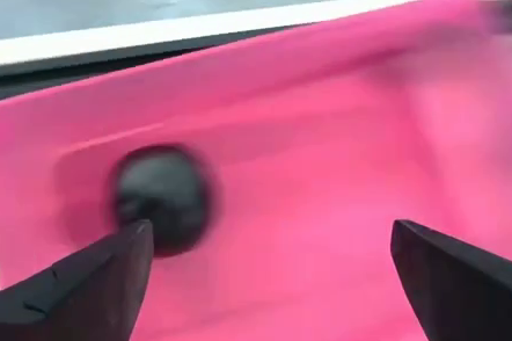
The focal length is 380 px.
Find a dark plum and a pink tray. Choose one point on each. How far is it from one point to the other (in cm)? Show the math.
Dark plum: at (162, 193), depth ≈ 16.5 cm
Pink tray: at (330, 189), depth ≈ 23.1 cm
Offset across the image ≈ 9.0 cm
Depth offset = 23.1 - 16.5 = 6.6 cm
Straight-line distance = √(offset across the image² + depth offset²) = √(9.0² + 6.6²) = 11.2 cm
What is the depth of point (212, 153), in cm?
22.3
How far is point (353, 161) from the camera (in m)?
0.236
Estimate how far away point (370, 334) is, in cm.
22.3
